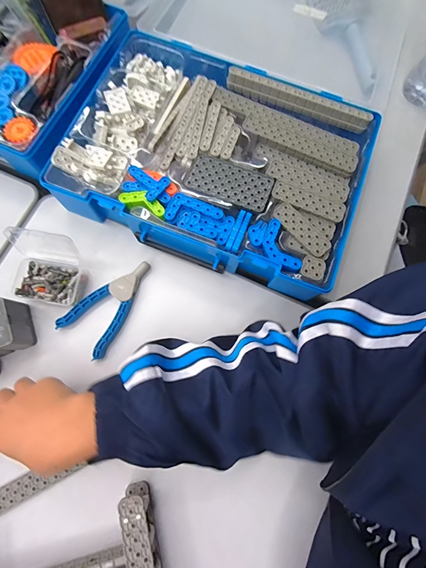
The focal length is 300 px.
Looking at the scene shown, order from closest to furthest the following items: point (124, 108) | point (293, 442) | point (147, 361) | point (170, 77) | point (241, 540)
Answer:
1. point (147, 361)
2. point (293, 442)
3. point (241, 540)
4. point (124, 108)
5. point (170, 77)

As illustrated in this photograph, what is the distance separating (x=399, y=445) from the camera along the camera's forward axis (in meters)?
0.17

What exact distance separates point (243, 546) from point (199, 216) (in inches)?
14.84

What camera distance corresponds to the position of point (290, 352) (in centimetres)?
28.3

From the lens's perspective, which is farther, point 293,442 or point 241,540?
point 241,540

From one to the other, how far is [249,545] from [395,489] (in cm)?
24.5

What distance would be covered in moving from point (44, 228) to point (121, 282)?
134 millimetres

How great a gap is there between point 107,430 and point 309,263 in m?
0.26

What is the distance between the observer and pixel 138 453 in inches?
9.50

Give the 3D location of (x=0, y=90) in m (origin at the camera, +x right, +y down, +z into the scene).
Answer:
(-0.271, -0.248, 0.379)

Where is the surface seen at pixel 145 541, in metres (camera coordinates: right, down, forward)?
(-0.067, 0.255, 0.294)

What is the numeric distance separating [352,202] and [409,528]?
31.0 centimetres

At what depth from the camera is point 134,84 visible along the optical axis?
0.40m

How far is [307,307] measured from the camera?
0.39m

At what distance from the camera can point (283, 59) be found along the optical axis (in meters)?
0.55

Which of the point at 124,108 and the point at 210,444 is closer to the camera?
the point at 210,444

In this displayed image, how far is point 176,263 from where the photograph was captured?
1.299ft

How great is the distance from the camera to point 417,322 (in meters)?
0.21

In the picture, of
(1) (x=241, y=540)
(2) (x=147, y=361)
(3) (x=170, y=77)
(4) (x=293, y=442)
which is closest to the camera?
(2) (x=147, y=361)

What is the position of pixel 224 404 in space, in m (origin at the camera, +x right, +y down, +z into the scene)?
(0.010, 0.108, 0.265)

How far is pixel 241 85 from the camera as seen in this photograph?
0.41 metres

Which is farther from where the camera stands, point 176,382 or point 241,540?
point 241,540

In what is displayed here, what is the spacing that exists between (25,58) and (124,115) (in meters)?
0.17
